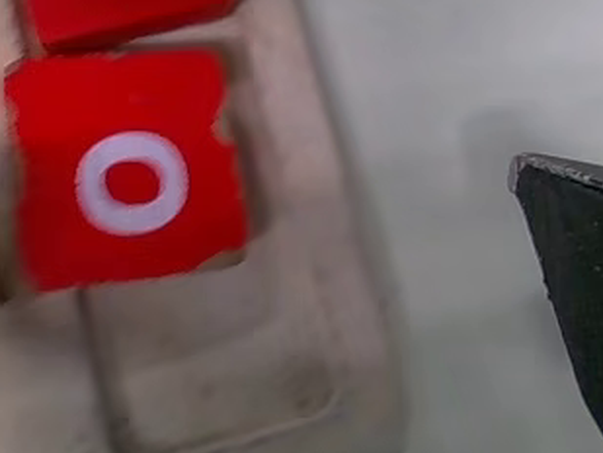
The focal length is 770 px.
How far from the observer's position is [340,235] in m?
0.124

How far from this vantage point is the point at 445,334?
12.7 cm

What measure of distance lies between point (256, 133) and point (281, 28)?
1.8 centimetres

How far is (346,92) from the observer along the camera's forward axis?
13.0cm

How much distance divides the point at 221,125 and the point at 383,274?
3.7 centimetres

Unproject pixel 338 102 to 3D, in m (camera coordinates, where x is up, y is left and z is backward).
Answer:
(0.021, -0.006, -0.130)

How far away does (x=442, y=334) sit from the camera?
0.418 ft

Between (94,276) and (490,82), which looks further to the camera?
(490,82)

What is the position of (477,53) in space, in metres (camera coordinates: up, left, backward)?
(0.030, -0.030, -0.137)

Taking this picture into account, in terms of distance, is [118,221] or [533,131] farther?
[533,131]

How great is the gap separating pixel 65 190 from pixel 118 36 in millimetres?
26

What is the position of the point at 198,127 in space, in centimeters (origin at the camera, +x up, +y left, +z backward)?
(1.4, 1.5, -10.8)

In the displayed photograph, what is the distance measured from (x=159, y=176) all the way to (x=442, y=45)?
0.058 meters

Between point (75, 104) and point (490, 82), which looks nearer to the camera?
point (75, 104)

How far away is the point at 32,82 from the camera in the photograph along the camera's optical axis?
0.341ft

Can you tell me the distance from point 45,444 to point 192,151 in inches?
1.84

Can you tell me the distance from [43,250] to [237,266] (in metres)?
0.031

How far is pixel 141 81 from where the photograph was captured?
107mm

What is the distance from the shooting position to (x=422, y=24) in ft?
0.443

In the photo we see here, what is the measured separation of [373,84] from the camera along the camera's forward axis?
0.131 metres

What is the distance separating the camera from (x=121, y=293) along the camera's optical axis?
0.378 feet
